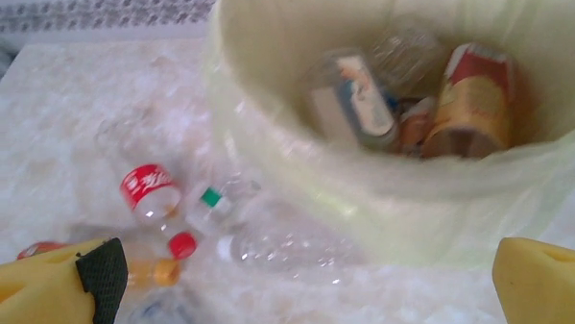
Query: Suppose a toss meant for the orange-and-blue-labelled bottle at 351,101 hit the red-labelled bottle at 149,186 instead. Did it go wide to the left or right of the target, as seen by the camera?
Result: Left.
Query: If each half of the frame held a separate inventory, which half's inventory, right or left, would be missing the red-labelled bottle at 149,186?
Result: Right.
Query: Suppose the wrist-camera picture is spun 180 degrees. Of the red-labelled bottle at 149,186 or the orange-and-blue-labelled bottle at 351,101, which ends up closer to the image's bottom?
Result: The orange-and-blue-labelled bottle.
